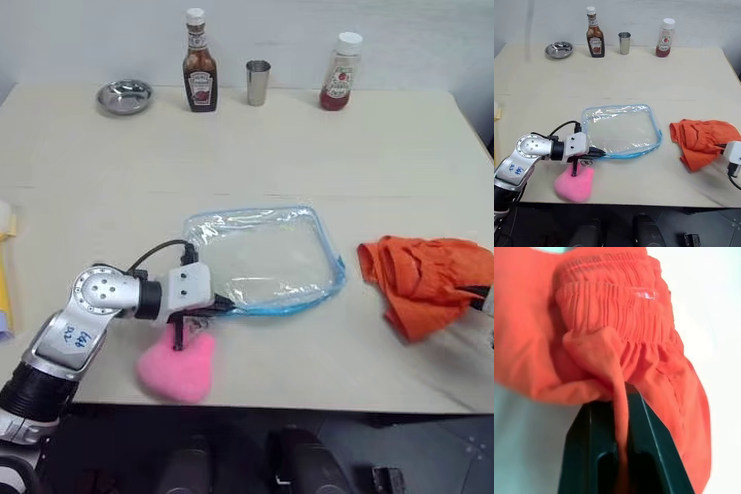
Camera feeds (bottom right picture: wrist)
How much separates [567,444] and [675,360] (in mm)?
98

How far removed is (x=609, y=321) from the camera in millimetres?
102

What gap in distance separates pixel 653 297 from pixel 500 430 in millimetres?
124

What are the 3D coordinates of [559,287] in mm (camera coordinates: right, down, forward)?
(-29, -42, 99)

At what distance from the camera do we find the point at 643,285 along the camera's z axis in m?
0.133

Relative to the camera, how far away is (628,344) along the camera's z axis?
0.365 ft

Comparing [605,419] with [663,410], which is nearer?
[605,419]

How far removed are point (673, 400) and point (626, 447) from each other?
70 millimetres

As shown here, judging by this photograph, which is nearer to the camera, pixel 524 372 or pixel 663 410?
pixel 524 372

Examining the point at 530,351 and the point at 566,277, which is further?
the point at 566,277

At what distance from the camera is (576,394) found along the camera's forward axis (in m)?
0.067

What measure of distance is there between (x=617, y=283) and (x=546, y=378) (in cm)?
7.2

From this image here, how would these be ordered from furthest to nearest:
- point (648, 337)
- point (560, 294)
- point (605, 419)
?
1. point (648, 337)
2. point (560, 294)
3. point (605, 419)

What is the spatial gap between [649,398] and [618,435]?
0.044 metres

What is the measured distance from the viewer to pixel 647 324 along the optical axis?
5.02 inches

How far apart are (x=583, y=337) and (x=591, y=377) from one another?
0.018m

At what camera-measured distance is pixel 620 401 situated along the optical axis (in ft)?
0.214

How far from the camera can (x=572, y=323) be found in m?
0.088

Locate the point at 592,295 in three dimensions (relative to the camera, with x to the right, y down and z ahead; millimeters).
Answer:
(-12, -37, 100)

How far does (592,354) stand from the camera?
0.071 meters

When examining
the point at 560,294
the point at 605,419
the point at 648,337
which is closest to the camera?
the point at 605,419

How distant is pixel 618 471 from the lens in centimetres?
6.0

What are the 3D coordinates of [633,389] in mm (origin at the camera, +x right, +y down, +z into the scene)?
(5, 6, 71)
